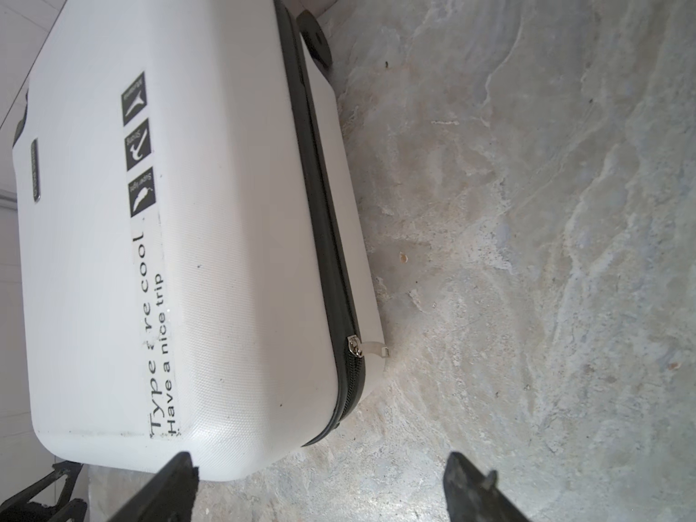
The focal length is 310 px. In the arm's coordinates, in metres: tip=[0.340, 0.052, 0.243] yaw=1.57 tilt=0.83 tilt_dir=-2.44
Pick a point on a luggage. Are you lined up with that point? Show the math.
Luggage: at (198, 260)
Spot straight below the gripper: (452, 381)
Gap right in the picture ≈ -0.081 m
Gap up in the picture ≈ 0.075 m
Picture right, in the arm's axes = (cos(yaw), sin(yaw)) = (cos(1.57), sin(1.57)) = (0.001, 1.000)
Picture up, in the arm's axes = (-sin(yaw), cos(yaw)) = (-1.000, 0.001)
Move = gap right * picture right + gap up * picture up = -0.081 * (0.001, 1.000) + 0.075 * (-1.000, 0.001) = (-0.075, -0.081) m
Target = tip + move = (0.340, 0.052) + (-0.075, -0.081) = (0.265, -0.029) m
Distance to move = sqrt((-0.075)^2 + (-0.081)^2) = 0.110 m
Lined up (within 0.02 m)? 0.110 >= 0.02, so no
